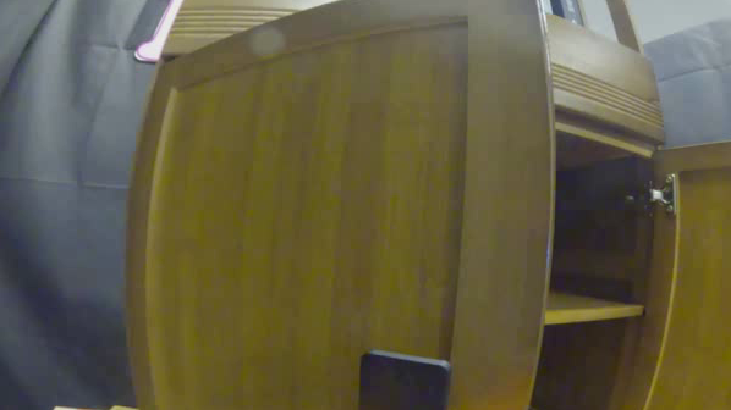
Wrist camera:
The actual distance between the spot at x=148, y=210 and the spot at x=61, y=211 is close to 66.5 cm.
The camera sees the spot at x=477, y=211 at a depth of 13.8 cm.
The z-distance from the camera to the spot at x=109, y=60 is 77.7 cm.
